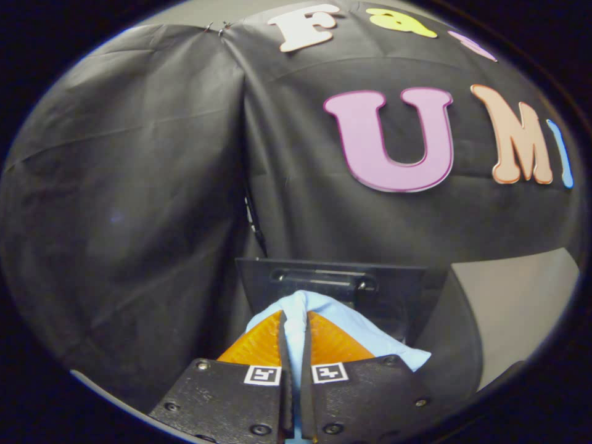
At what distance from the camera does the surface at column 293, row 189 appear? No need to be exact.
55 centimeters
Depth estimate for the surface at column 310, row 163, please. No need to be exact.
51 centimeters
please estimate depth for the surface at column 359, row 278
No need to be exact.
30 centimeters
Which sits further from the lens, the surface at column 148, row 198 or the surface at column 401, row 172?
the surface at column 401, row 172
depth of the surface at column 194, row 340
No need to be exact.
35 centimeters
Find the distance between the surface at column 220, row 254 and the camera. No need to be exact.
46 centimeters
